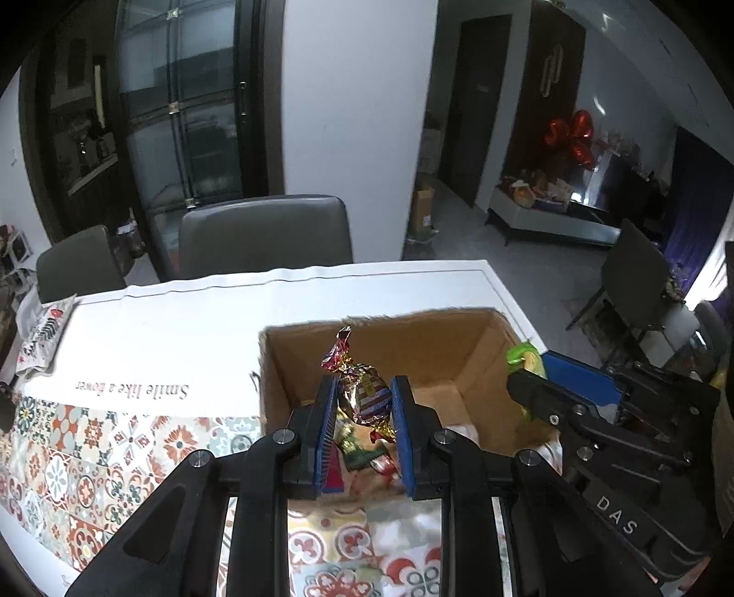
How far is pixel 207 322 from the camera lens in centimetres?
42.4

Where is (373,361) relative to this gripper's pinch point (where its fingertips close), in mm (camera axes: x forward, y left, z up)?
(161, -10, -16)

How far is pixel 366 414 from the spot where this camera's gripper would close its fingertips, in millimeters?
20

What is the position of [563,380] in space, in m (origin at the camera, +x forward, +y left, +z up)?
(0.128, -0.114, -0.039)

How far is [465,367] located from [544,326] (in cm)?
151.2

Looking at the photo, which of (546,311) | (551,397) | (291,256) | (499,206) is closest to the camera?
(551,397)

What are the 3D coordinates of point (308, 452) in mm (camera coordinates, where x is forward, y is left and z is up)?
(74, 16, -41)

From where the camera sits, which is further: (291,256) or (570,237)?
(570,237)

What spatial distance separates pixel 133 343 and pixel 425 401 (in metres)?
0.489

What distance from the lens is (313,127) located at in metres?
0.949

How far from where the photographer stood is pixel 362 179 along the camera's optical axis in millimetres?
1168

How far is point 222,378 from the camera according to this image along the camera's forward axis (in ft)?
1.171

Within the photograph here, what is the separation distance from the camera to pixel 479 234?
7.101 feet

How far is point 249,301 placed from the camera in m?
0.464

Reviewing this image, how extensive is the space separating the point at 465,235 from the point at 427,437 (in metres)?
2.298

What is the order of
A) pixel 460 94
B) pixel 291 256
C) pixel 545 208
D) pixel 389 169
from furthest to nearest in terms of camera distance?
pixel 460 94, pixel 545 208, pixel 389 169, pixel 291 256

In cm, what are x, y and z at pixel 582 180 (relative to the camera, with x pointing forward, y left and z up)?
(195.6, -219.0, 131.7)

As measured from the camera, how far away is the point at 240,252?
0.526 m

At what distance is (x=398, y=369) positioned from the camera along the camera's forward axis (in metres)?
0.317

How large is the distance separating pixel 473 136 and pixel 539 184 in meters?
0.846

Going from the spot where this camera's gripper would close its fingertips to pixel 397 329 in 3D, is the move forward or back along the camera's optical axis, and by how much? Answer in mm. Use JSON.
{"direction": "forward", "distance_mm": 129}

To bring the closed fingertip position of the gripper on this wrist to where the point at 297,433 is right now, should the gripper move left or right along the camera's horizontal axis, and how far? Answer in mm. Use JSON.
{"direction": "left", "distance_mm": 21}

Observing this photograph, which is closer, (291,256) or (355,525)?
(355,525)

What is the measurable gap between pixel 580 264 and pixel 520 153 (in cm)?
118.0

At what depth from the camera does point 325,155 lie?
1.053 metres

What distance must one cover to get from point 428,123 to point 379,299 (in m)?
3.334

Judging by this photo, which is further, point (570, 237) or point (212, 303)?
point (570, 237)
